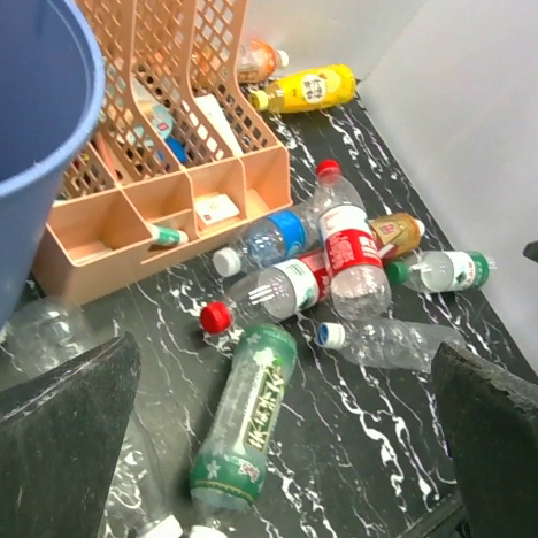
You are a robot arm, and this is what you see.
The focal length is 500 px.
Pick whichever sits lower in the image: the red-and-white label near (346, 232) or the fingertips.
The fingertips.
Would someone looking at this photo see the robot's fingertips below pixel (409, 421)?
No.
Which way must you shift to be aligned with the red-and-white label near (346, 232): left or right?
Right.
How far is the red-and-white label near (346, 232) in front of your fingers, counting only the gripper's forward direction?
Around 32.4 cm.
